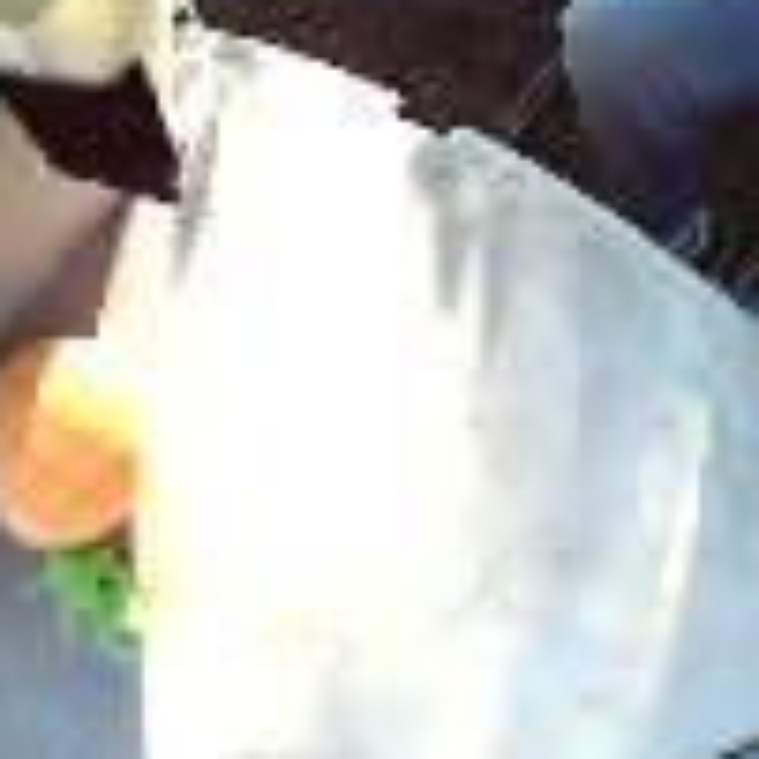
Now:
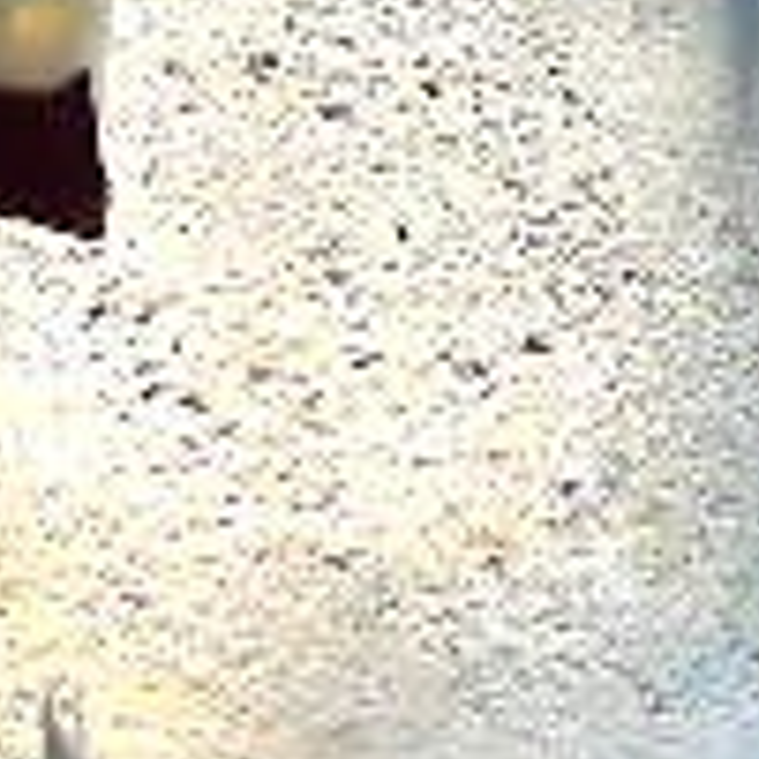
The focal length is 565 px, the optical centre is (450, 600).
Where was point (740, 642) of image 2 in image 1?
[494, 594]
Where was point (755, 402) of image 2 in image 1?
[488, 490]
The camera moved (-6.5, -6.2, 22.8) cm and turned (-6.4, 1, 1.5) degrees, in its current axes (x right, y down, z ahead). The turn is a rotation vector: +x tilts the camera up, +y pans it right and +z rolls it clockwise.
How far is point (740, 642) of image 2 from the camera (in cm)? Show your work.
In image 1: (494, 594)
Lens distortion: too large to triangulate
Depth by eye: about 16.2 cm
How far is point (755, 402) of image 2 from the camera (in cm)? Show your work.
In image 1: (488, 490)
Lens distortion: too large to triangulate
Depth by eye: about 13.6 cm
